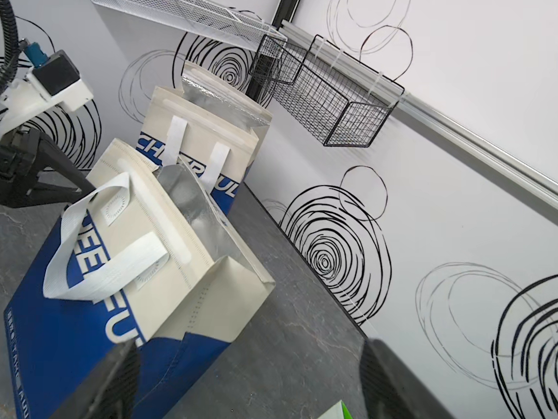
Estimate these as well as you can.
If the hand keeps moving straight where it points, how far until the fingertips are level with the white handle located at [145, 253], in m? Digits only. 0.174
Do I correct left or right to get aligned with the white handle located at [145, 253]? left
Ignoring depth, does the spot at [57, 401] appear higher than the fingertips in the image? no
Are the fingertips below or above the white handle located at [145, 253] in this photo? below
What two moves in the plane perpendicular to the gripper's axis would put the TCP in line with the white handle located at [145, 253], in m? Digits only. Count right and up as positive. -0.100, -0.110
